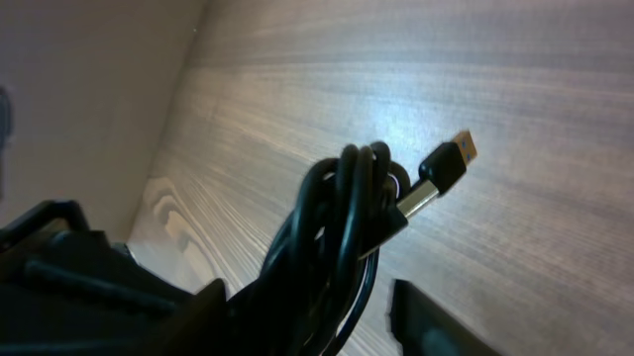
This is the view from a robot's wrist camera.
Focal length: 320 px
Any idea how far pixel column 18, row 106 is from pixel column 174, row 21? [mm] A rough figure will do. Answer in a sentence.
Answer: Pixel column 18, row 106 and pixel column 174, row 21 are 381 millimetres apart.
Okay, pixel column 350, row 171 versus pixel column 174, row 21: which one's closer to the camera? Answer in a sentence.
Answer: In the comparison between pixel column 350, row 171 and pixel column 174, row 21, the closer to the camera is pixel column 350, row 171.
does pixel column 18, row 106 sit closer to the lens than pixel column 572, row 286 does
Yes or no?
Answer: No.
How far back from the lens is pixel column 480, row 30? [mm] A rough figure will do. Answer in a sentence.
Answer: The depth of pixel column 480, row 30 is 304 millimetres.
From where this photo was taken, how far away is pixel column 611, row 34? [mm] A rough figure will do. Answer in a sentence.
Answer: Along the camera's viewing axis, pixel column 611, row 34 is 235 millimetres out.
